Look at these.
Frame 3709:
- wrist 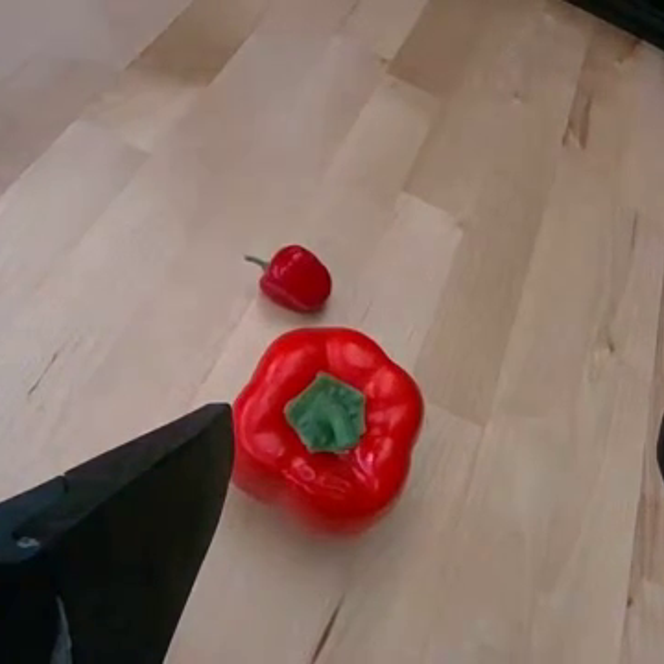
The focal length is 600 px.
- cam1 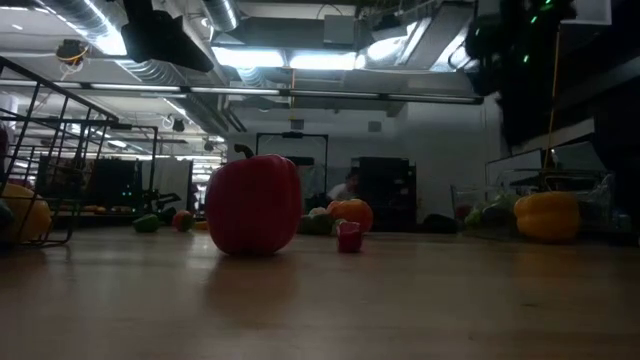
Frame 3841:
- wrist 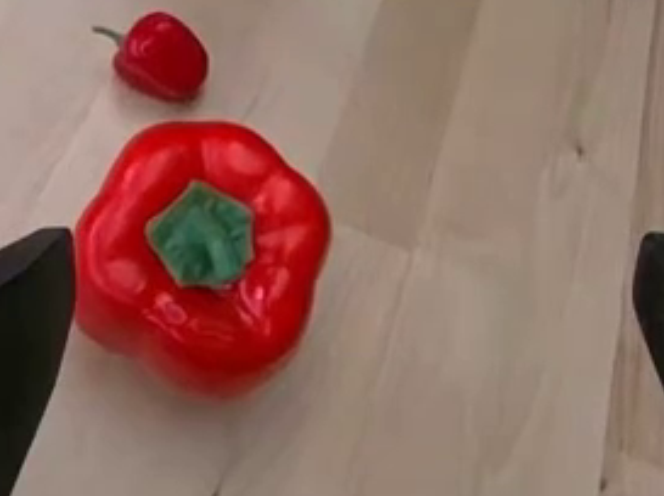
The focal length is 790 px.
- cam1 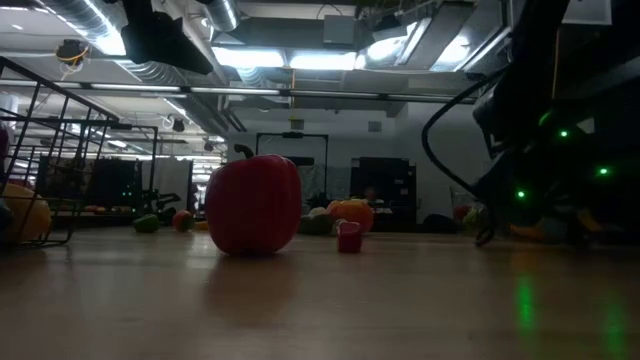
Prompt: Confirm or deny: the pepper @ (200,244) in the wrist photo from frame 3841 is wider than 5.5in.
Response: No

